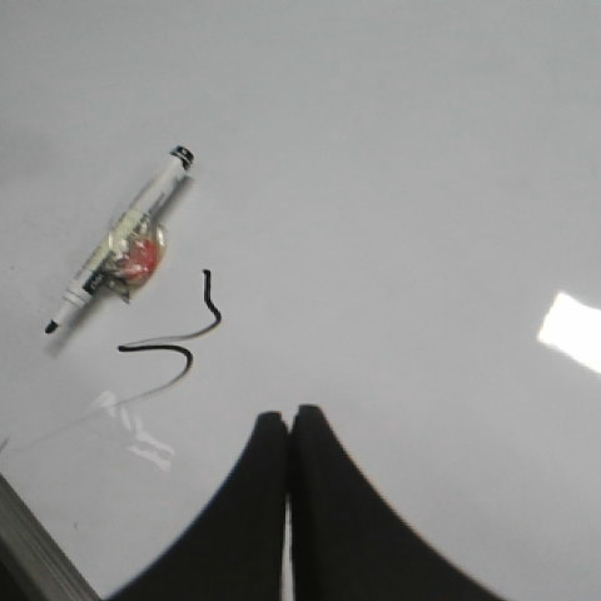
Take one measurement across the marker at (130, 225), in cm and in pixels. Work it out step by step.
Actual size ≈ 13.6 cm
Endpoints: (52, 332), (186, 149)
Size in the image = √((186 - 52)² + (332 - 149)²) = 227 px
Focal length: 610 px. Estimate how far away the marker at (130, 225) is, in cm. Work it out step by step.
Distance = focal length · actual size / size in the image = 610 · 13.6 / 227 = 36.5 cm
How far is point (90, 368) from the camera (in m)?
0.350
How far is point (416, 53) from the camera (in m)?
0.393
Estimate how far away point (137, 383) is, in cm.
33.7
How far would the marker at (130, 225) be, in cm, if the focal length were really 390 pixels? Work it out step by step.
Distance = focal length · actual size / size in the image = 390 · 13.6 / 227 = 23.4 cm
